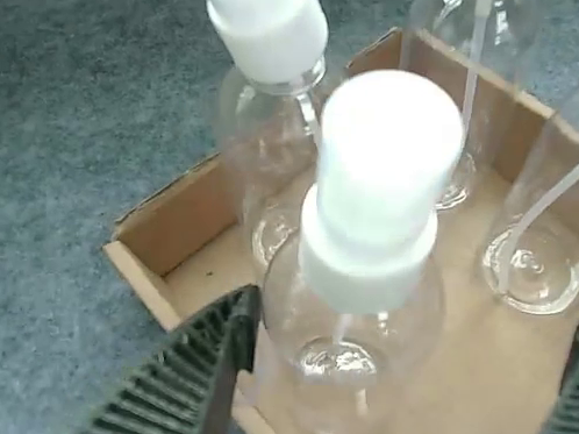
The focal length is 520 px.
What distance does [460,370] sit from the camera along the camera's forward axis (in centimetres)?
18.9

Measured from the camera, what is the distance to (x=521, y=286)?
0.201 m

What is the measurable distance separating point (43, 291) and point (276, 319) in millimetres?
140

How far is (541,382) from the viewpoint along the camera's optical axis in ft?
0.608

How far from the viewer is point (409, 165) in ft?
0.212

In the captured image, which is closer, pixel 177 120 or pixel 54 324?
pixel 54 324

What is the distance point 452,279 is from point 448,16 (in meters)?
0.101

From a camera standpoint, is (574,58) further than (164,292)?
Yes

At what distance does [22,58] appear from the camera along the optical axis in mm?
280

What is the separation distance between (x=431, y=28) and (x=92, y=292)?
0.525ft

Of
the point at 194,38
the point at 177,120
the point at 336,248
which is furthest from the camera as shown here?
the point at 194,38

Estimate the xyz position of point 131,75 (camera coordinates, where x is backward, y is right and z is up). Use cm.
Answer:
(-27.0, -8.1, 7.3)

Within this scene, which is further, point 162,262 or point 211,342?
point 162,262

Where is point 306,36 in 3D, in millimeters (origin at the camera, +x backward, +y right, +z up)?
(-111, 4, 39)

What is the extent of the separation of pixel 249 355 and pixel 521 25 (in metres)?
0.120

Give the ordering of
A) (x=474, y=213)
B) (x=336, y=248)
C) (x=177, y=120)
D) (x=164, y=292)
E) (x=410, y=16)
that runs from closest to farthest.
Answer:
(x=336, y=248), (x=410, y=16), (x=164, y=292), (x=474, y=213), (x=177, y=120)

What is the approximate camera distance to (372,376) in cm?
11.2

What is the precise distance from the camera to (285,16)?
10.4 cm

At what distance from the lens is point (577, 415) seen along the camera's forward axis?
0.085m

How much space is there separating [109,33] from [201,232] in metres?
0.145

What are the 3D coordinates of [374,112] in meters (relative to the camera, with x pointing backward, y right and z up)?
(-0.068, 0.011, 0.014)

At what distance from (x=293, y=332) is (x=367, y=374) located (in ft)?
0.059

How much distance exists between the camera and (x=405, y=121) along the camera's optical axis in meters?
0.067
